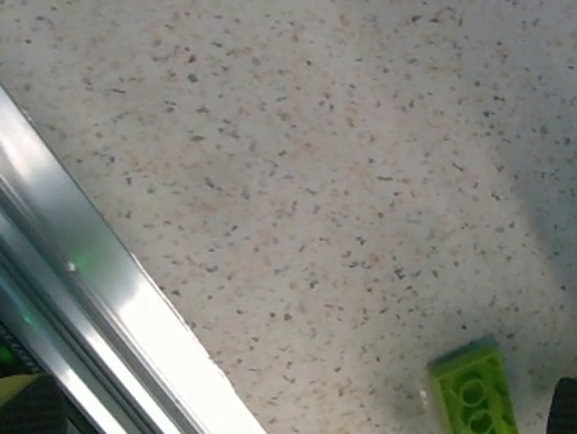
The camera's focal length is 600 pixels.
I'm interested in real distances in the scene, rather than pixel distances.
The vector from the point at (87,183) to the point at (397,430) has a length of 17.6 cm.
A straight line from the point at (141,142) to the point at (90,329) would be 7.6 cm long.
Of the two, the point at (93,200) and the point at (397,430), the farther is the point at (397,430).
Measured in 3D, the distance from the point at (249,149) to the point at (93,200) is 6.3 cm.
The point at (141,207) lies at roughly 23.5 cm from the camera.
